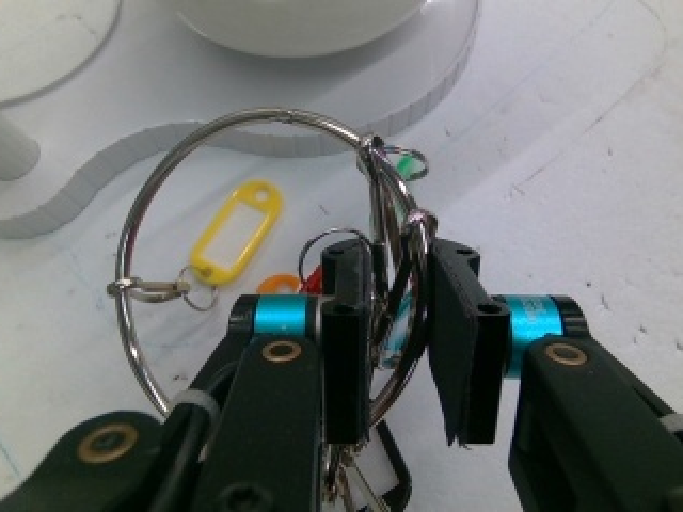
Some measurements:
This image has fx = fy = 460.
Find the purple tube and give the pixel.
Purple tube not found
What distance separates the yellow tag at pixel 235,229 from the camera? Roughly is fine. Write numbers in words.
Nineteen centimetres
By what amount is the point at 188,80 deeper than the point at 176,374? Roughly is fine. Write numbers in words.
Three centimetres
